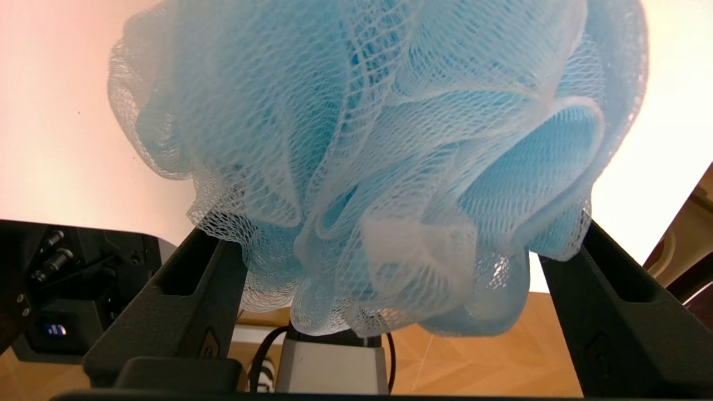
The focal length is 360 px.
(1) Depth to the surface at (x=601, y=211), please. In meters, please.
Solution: The depth is 0.308 meters.
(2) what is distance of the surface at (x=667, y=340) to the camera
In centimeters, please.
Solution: Roughly 6.6 centimeters from the viewpoint.
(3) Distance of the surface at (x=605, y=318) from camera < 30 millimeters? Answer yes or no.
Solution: no
